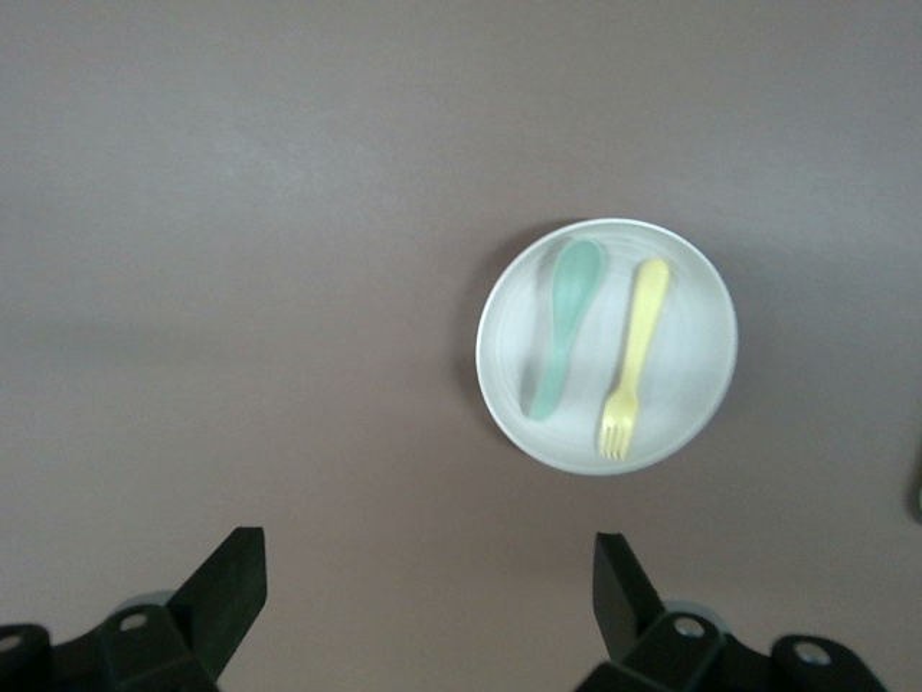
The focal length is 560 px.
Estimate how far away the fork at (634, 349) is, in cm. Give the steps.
Actual size ≈ 16.4 cm
Opposite edges: (609, 457), (657, 258)
Size in the image = sqrt((657 - 609)^2 + (457 - 258)^2) = 205 px
Distance = focal length * actual size / size in the image = 560 * 16.4 / 205 = 44.8 cm
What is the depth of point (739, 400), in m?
0.463
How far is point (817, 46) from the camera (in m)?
0.399
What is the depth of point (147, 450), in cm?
45.6
